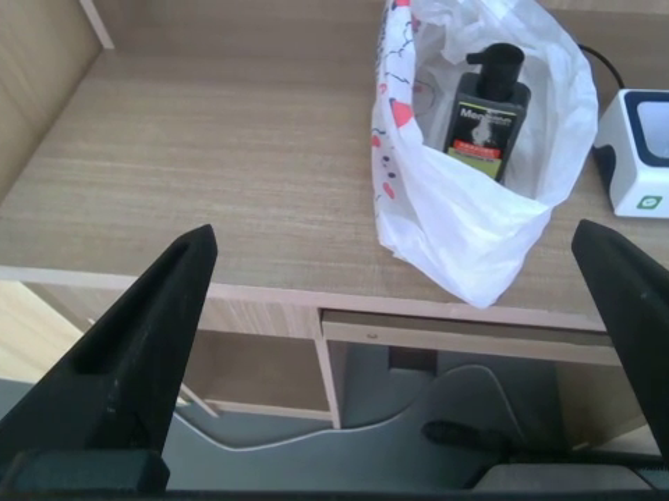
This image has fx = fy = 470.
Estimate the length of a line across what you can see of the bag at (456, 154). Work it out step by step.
Actual size ≈ 18.6 cm
Edges: (372, 154), (587, 154)
Size in the image = 587 − 372 = 215 px
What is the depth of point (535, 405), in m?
1.02
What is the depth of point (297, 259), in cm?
41.0
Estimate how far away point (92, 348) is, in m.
0.09
